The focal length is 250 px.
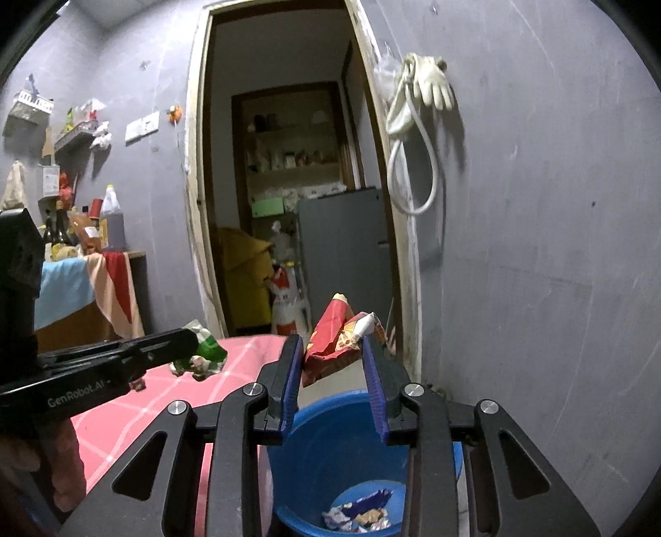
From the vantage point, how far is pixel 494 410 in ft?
0.201

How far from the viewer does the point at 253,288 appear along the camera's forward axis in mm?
1722

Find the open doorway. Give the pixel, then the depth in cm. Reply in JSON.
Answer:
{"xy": [288, 186], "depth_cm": 199.1}

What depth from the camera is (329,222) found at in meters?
1.163

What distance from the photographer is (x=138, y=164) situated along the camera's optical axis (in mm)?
694

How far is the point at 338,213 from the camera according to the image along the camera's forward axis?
1.165 metres

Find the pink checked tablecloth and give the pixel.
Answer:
(231, 367)

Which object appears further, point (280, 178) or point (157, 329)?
point (280, 178)

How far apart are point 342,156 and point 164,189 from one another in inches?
60.64

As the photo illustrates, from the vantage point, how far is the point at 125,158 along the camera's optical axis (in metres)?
0.680

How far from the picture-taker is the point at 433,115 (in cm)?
66.2

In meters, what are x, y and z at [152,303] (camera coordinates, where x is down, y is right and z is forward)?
(0.105, -0.653, 0.777)

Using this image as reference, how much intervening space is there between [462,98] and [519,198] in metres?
0.326

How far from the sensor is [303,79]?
5.739 ft

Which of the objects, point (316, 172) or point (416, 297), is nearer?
point (416, 297)

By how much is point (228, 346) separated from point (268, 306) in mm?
1319

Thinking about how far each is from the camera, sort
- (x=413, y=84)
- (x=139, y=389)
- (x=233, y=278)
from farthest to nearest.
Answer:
1. (x=233, y=278)
2. (x=413, y=84)
3. (x=139, y=389)

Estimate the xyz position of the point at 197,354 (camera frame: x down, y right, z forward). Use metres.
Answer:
(0.054, -0.088, 0.150)

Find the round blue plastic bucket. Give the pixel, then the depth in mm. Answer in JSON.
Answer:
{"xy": [326, 437], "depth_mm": 382}

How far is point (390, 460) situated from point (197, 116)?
1176mm
